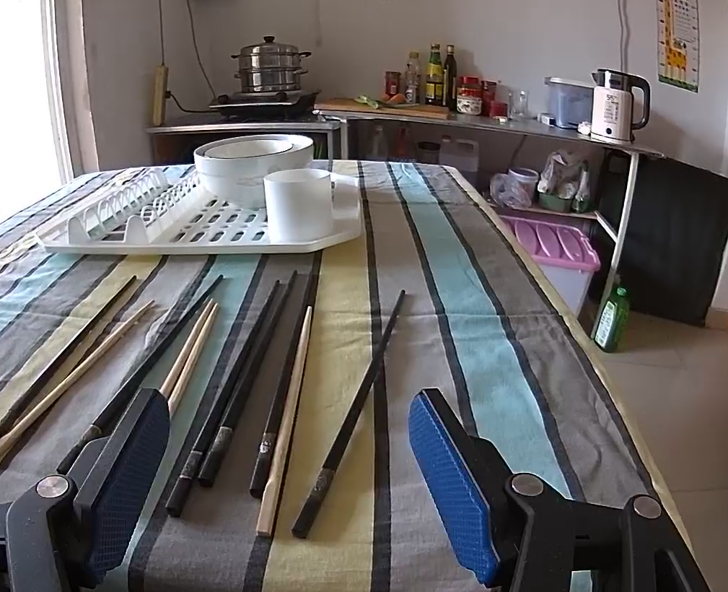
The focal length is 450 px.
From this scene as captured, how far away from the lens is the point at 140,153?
4.696 feet

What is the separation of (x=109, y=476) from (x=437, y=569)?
150 mm

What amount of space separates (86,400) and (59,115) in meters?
1.383

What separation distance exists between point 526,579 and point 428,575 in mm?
131

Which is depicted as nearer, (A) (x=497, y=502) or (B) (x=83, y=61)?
(A) (x=497, y=502)

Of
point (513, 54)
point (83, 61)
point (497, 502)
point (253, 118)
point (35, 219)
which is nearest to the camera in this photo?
point (497, 502)

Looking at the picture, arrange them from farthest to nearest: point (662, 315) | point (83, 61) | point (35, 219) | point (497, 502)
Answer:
point (662, 315) > point (83, 61) > point (35, 219) > point (497, 502)

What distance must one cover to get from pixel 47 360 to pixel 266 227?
0.924ft

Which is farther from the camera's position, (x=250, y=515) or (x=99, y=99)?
(x=99, y=99)

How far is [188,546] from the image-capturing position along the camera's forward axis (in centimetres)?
16.3

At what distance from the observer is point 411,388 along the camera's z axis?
0.273 metres

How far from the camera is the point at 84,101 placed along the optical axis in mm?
1140

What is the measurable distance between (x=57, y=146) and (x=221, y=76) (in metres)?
0.858

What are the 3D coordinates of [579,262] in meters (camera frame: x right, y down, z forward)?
(0.736, -0.107, 1.383)

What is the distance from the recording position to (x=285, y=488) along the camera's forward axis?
0.200 metres

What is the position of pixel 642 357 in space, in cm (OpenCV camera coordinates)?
(109.8, 23.6, 147.4)

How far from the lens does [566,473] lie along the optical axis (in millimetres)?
212

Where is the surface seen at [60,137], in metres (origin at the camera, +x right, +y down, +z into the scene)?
(-0.994, -0.539, 1.165)

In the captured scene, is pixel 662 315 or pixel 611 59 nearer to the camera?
pixel 611 59

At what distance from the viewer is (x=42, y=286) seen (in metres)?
0.356

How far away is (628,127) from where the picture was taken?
1.194 metres

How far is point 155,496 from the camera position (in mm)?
184

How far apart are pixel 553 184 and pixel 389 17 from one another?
930 mm
